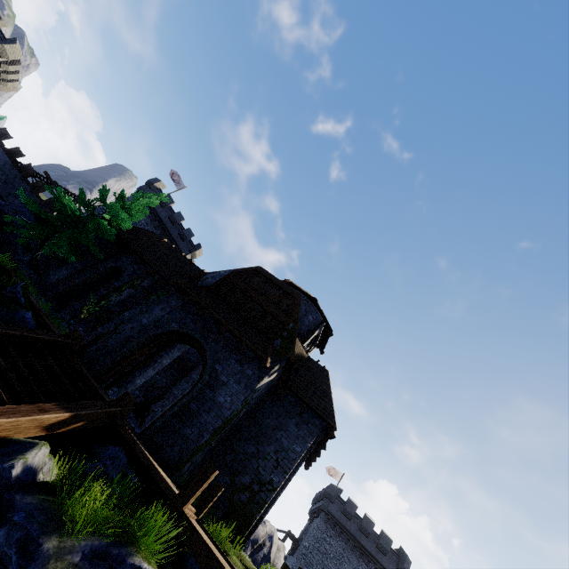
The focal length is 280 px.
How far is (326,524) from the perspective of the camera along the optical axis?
36.2 metres

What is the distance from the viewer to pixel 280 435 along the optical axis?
510 inches

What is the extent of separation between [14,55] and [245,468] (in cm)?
4567

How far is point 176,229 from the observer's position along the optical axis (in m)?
39.4

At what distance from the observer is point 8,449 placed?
5105 mm

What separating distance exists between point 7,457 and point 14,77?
161ft

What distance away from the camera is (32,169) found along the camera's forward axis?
108 feet

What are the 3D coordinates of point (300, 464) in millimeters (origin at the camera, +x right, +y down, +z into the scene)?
(738, 8083, 12773)

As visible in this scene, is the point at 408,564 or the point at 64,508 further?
the point at 408,564

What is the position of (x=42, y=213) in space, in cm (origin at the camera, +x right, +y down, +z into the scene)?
(-1285, -375, 1509)

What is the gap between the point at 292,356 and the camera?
12.3 metres

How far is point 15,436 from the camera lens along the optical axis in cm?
554

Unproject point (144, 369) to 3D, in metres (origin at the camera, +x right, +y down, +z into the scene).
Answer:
(-7.04, 4.27, 14.30)

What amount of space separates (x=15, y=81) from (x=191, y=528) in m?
52.6

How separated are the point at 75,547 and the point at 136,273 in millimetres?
16203

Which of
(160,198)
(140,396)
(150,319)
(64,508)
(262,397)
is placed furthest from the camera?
(160,198)

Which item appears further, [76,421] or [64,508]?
[76,421]

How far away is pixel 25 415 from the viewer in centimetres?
554

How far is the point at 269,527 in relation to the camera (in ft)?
54.6

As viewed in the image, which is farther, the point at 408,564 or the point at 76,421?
the point at 408,564

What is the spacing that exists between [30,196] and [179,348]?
31246mm

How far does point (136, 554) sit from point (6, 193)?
4048 centimetres

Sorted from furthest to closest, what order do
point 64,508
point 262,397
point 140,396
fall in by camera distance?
point 140,396 → point 262,397 → point 64,508
